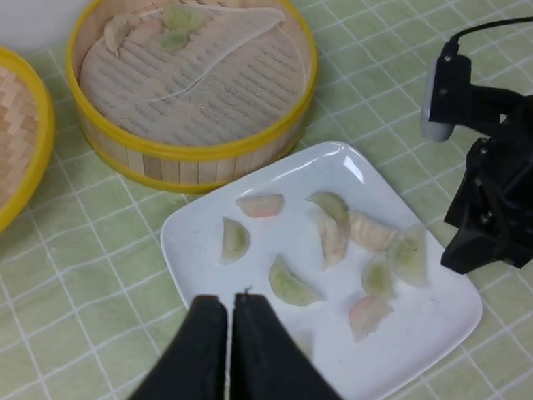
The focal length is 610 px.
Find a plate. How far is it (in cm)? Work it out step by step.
Location: (370, 367)
Edges: (234, 182), (406, 383)
Size in pixels = sqrt((406 - 234)^2 + (383 - 182)^2) = 265 px
True size: about 23.9 cm
Distance = focal length * true size / size in pixels = 610 * 23.9 / 265 = 55.0 cm
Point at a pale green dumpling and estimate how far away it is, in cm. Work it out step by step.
Location: (292, 290)
Edges: (271, 267), (307, 305)
Size in pixels = sqrt((307 - 271)^2 + (305 - 267)^2) = 52 px
True size: about 4.7 cm
Distance = focal length * true size / size in pixels = 610 * 4.7 / 52 = 55.1 cm
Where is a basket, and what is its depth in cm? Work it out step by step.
Location: (174, 167)
Edges: (78, 108), (314, 44)
Size in pixels = sqrt((314 - 78)^2 + (108 - 44)^2) = 245 px
True size: about 25.2 cm
Distance = focal length * true size / size in pixels = 610 * 25.2 / 245 = 62.7 cm
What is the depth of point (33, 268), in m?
0.572
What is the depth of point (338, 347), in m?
0.536
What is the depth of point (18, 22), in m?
0.680
